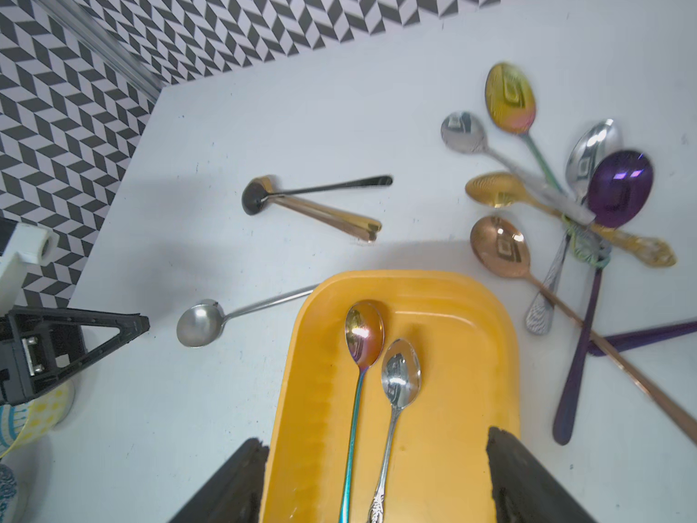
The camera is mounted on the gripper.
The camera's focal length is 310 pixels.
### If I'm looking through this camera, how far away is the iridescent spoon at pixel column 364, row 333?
approximately 25.2 cm

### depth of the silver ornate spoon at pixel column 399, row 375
approximately 24.0 cm

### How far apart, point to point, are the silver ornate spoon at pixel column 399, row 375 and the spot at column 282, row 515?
approximately 12.7 cm

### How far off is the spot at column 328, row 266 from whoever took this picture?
approximately 32.8 cm

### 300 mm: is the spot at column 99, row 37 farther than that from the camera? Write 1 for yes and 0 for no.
1

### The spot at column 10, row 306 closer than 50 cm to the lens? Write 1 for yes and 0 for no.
1

